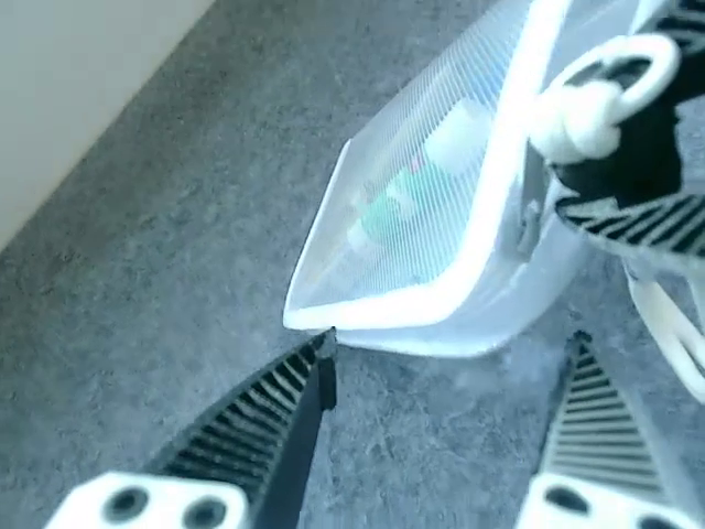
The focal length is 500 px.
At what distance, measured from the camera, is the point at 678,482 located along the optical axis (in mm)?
70

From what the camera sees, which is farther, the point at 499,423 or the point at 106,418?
the point at 106,418

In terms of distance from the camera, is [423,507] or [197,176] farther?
[197,176]

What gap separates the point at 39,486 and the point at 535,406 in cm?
30.1

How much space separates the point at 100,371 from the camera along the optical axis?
328 millimetres

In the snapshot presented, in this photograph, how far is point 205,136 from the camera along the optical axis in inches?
14.80

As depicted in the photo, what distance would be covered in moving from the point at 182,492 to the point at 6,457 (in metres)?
0.340

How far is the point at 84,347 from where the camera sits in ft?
1.116

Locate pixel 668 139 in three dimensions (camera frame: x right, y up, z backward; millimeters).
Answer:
(53, 20, -83)

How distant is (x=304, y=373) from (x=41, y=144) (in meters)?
0.385

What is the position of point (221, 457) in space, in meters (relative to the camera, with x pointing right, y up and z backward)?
(-0.022, -0.033, -0.083)

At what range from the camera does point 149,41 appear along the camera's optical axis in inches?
16.16

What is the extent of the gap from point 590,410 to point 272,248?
0.821ft

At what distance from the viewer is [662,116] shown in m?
0.081

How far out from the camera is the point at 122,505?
0.228 feet

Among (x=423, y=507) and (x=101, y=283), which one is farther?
(x=101, y=283)

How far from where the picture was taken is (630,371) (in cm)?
23.1

